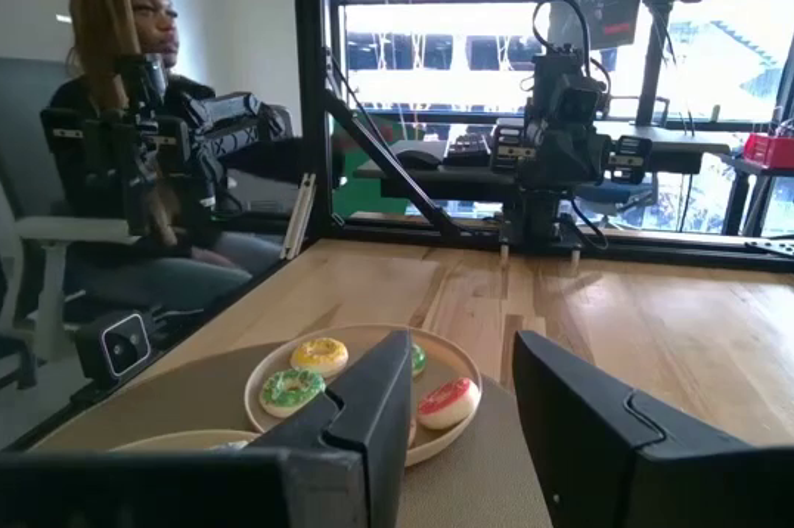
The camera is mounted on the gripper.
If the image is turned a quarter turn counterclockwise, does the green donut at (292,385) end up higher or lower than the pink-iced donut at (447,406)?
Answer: Lower
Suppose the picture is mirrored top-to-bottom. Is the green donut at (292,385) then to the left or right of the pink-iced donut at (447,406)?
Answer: Left
